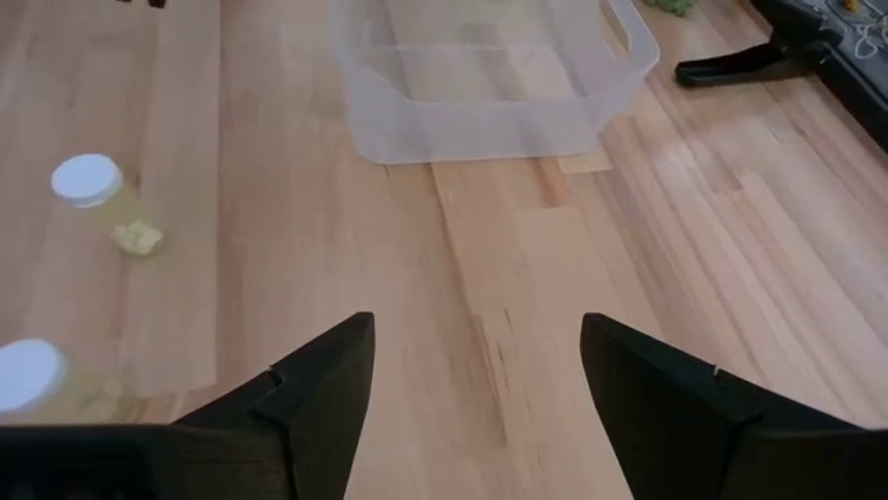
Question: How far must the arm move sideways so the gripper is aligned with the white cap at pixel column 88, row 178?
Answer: left 17.6 cm

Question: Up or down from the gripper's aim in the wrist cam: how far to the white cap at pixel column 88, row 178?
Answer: up 1.5 cm

